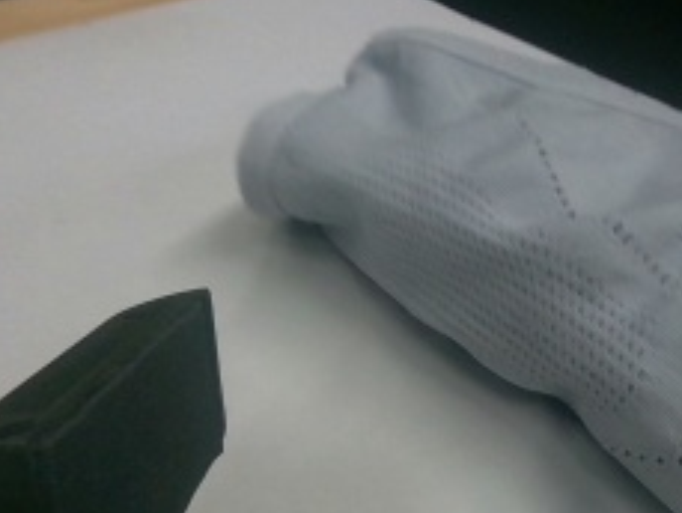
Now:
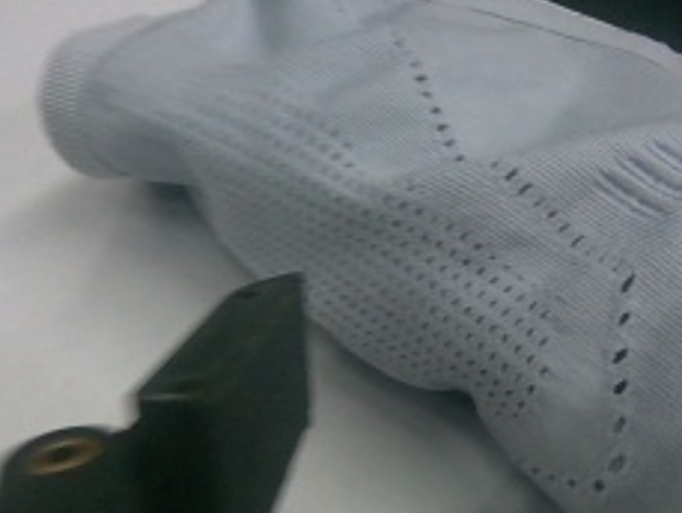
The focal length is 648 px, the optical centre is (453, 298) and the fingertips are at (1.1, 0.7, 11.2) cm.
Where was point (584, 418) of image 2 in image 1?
[672, 409]
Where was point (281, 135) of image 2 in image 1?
[438, 192]
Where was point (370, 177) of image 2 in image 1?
[508, 226]
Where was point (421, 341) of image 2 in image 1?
[541, 351]
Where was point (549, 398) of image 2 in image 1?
[645, 394]
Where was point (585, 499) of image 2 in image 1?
[670, 472]
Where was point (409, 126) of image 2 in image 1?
[534, 188]
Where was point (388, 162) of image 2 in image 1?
[520, 215]
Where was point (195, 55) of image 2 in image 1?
[357, 126]
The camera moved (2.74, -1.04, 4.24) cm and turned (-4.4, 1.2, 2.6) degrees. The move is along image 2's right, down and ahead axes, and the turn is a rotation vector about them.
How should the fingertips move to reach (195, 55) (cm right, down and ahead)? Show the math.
Same point in image 1: (357, 126)
Lens distortion: small
With the camera's turn undone = (357, 126) rotated by (4.4, -1.2, -2.6) degrees = (332, 76)
Parallax in x = 332 - 195 = 137 px
Pixels from centre = 332 - 453 = -121 px
Depth = (focal length * move right - pixels from centre * move ahead) / parallax = (648 * 2.74 - (-121) * 4.24) / 137 = (1775.52 - (-513.04)) / 137 = 2288.56 / 137 = 16.7 cm
Right of the camera = (x - centre x) * depth / focal length = (195 - 453) * 16.7 / 648 = -6.6 cm
Down from the camera = (y - centre y) * depth / focal length = (55 - 298) * 16.7 / 648 = -6.3 cm
From the fingertips = (right, down, depth) - fingertips = (-6.6, -6.3, 16.7) - (1.1, 0.7, 11.2) = (-7.7, -7.0, 5.5) cm
Between the fingers? no
